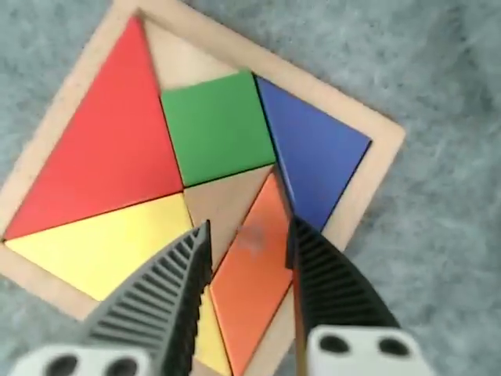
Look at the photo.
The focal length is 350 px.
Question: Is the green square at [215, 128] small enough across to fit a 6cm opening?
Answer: yep

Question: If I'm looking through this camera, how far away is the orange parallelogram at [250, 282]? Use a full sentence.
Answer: The orange parallelogram at [250, 282] has a depth from the camera of 12.7cm.

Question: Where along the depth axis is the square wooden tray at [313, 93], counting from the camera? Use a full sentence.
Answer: In this image, the depth of the square wooden tray at [313, 93] is roughly 13.3cm.

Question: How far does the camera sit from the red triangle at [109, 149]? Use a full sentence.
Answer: From where the picture was taken, the red triangle at [109, 149] is about 13.2cm away.

